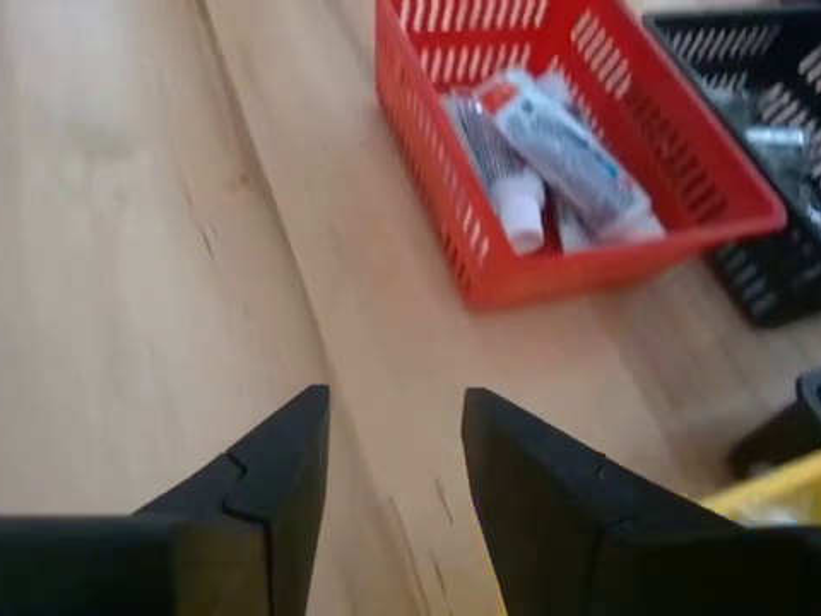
What's the spacing between the jaw tips and the red basket @ (608, 257)?
Approx. 10 centimetres
